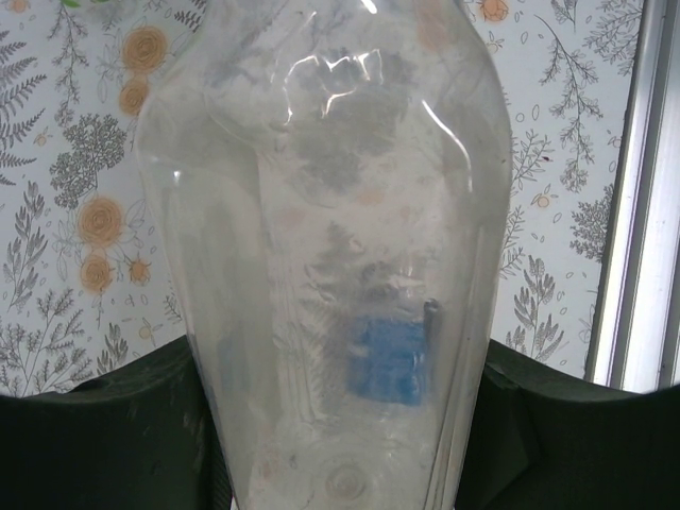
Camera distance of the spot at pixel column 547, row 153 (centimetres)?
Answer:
29 cm
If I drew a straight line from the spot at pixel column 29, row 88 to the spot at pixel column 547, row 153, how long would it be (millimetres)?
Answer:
425 mm
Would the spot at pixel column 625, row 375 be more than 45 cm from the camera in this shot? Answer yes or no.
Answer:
no
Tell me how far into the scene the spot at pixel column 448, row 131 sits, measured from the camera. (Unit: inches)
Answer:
11 in
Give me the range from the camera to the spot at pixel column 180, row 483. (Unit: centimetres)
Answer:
8 cm
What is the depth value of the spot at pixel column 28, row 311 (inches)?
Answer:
13 in
